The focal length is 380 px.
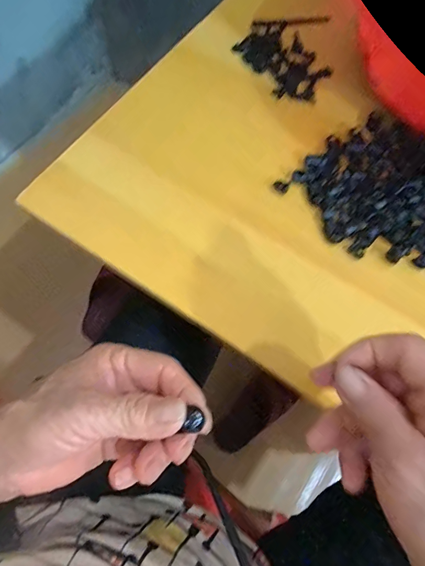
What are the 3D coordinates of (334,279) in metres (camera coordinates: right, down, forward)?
(0.105, -0.003, 0.329)

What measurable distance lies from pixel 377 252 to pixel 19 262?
2.669 ft

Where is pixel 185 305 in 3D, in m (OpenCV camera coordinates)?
(-0.023, 0.019, 0.327)

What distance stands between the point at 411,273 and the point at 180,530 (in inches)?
10.91

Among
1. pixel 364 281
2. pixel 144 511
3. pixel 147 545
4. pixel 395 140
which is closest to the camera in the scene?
pixel 147 545

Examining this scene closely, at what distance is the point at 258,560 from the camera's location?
31.5 centimetres

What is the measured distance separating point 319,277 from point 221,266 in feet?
0.278

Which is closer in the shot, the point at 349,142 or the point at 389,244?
the point at 389,244

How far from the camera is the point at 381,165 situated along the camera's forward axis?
359 mm

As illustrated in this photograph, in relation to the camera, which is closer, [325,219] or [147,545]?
[147,545]

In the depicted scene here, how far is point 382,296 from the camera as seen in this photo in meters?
0.326

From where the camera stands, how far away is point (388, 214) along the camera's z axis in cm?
33.7

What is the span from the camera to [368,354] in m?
0.213

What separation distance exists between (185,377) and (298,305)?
0.141m

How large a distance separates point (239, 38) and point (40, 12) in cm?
62.6

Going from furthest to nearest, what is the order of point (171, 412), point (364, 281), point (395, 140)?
1. point (395, 140)
2. point (364, 281)
3. point (171, 412)

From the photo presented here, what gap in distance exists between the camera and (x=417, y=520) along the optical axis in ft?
0.555

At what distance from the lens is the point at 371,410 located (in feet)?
0.647

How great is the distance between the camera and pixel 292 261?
0.334 meters

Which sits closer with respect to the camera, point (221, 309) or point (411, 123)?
point (221, 309)

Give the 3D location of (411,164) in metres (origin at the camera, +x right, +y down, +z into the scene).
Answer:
(0.185, -0.111, 0.357)

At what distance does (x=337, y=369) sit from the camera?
21.7cm

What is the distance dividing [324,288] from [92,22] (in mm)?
918
